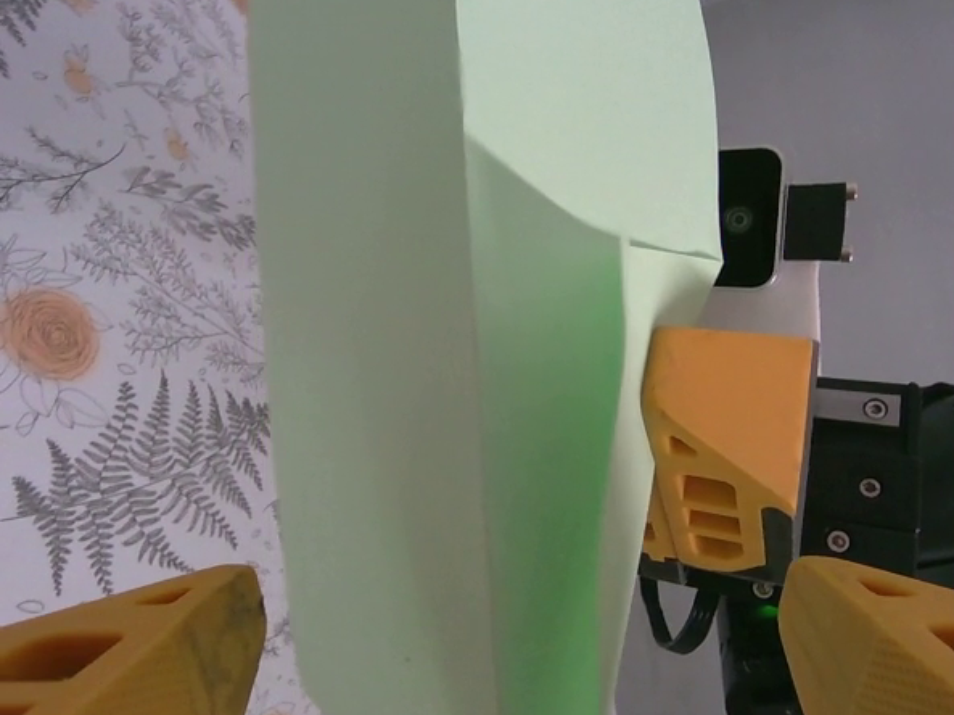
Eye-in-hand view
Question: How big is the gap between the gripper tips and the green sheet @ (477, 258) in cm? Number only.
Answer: 5.1

